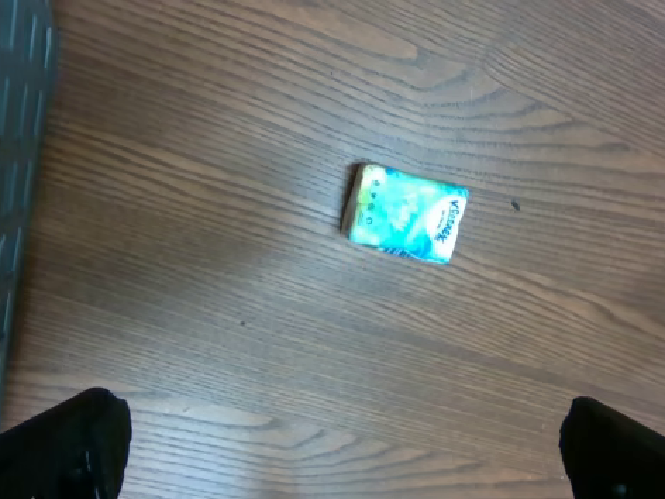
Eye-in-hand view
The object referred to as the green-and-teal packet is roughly 0.07 m long.
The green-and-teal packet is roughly 0.05 m across.
